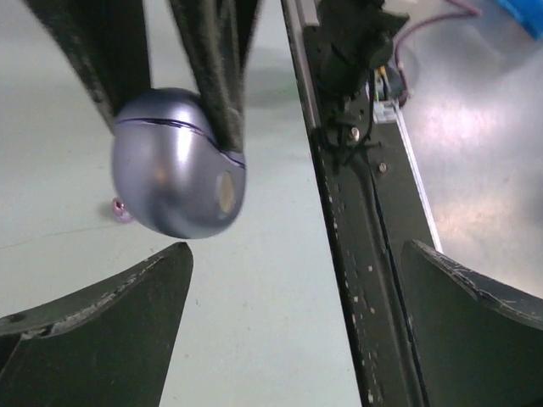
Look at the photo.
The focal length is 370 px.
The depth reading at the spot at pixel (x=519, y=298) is 8 cm.
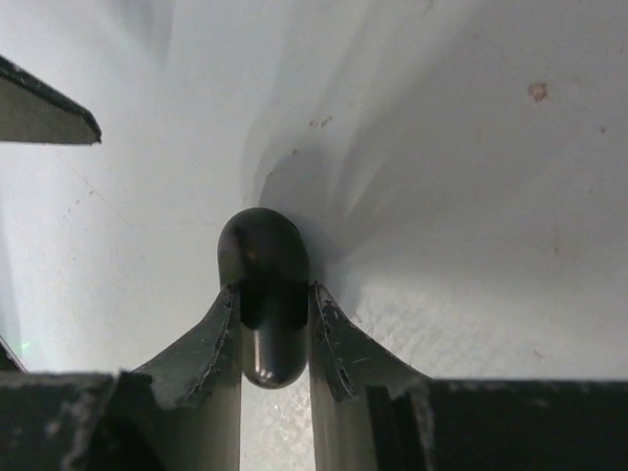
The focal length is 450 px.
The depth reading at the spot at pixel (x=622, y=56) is 9 cm.
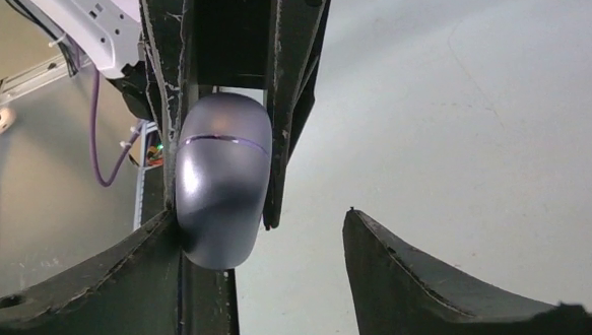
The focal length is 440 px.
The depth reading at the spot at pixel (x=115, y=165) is 62 cm.
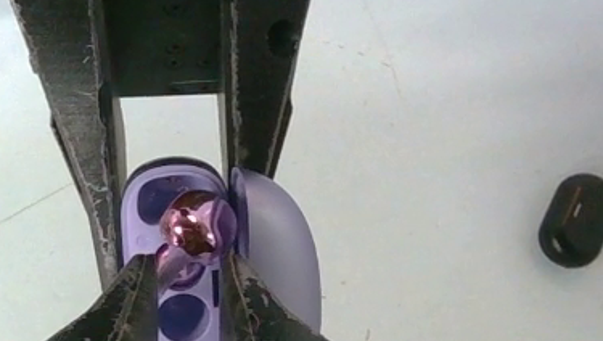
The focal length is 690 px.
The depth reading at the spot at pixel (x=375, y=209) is 48 cm.
